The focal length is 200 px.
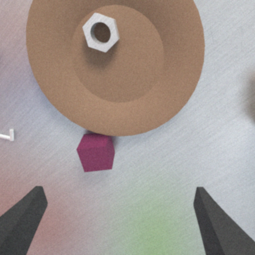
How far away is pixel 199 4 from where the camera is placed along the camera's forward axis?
6.34 inches

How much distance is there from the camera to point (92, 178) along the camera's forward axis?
26.2 cm

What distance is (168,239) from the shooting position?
0.317 m

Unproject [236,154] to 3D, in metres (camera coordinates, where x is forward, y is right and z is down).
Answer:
(0.231, 0.133, 0.033)

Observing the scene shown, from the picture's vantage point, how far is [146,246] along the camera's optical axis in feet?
1.083

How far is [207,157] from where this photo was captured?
0.773 feet

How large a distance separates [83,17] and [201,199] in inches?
6.48

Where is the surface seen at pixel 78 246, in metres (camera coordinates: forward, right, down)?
(0.338, -0.082, 0.201)

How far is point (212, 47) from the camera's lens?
0.578 ft

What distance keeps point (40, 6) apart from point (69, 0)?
0.023 metres

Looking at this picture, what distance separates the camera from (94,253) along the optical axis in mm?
345

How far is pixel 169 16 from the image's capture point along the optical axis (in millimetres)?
158

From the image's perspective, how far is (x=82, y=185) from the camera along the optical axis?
268 millimetres

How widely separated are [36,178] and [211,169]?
8.96 inches

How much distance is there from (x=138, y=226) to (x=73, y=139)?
0.578 feet

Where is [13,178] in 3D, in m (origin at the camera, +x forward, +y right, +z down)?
(0.268, -0.149, 0.067)
